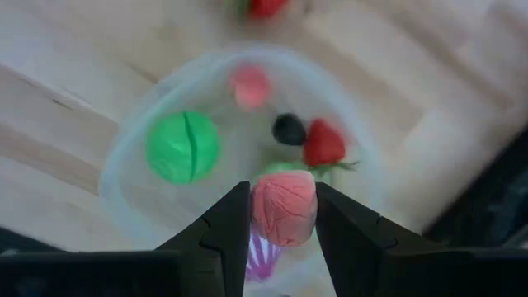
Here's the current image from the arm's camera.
I'd like the distance from the camera to the green ball located at (182, 147).
1. 8.1 cm
2. 17.3 cm
3. 36.9 cm
=> 2.
Looking at the green ball located at (182, 147), how wide is it?
1. 3.2 cm
2. 5.2 cm
3. 8.6 cm
4. 14.1 cm
=> 2.
How far do you reckon the pink lumpy toy located at (285, 207) is from the green ball located at (182, 147)?
1. 7.0 cm
2. 4.9 cm
3. 14.5 cm
4. 10.1 cm
=> 4.
